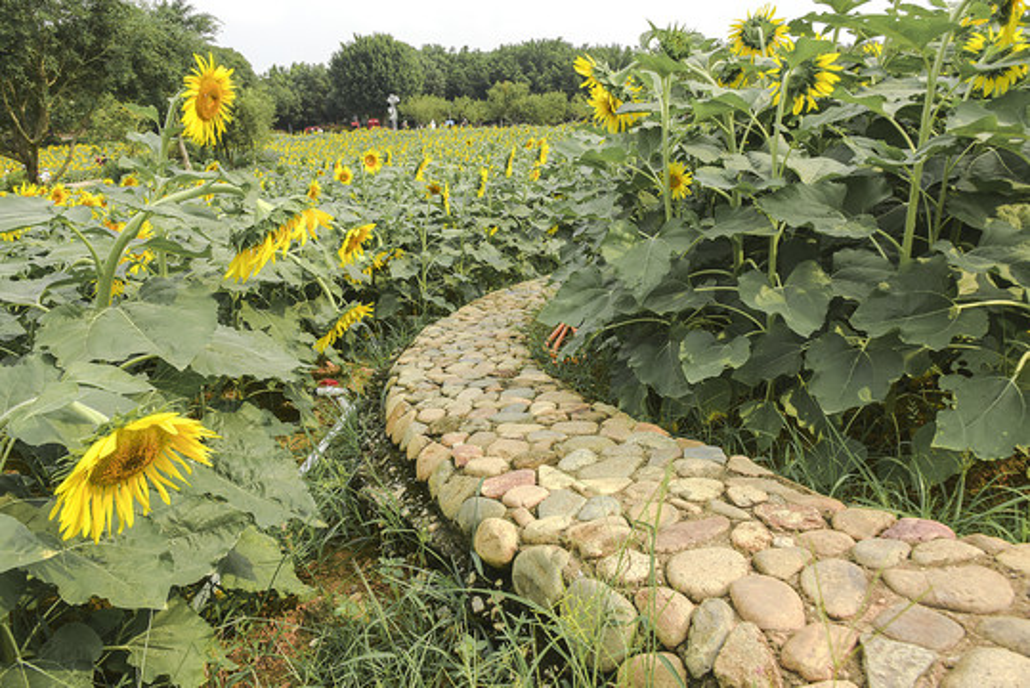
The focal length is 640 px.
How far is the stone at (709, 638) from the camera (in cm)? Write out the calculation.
Edge pixels: (725, 600), (688, 672)
Actual size: about 15.8 cm
Apparent size = sqrt((725 - 688)^2 + (672 - 600)^2) = 81 px
Depth = focal length * actual size / apparent size = 640 * 15.8 / 81 = 124.8 cm
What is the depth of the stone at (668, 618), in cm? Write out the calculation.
Edge pixels: (665, 586), (665, 647)
Actual size: about 12.3 cm
Apparent size = 647 - 586 = 61 px
Depth = focal length * actual size / apparent size = 640 * 12.3 / 61 = 129.0 cm
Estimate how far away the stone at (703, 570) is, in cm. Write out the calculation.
Edge pixels: (667, 581), (750, 563)
Actual size: about 18.4 cm
Apparent size = sqrt((750 - 667)^2 + (581 - 563)^2) = 85 px
Depth = focal length * actual size / apparent size = 640 * 18.4 / 85 = 138.5 cm
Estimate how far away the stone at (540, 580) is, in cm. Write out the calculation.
Edge pixels: (544, 545), (545, 608)
Actual size: about 15.2 cm
Apparent size = sqrt((545 - 544)^2 + (608 - 545)^2) = 63 px
Depth = focal length * actual size / apparent size = 640 * 15.2 / 63 = 154.4 cm
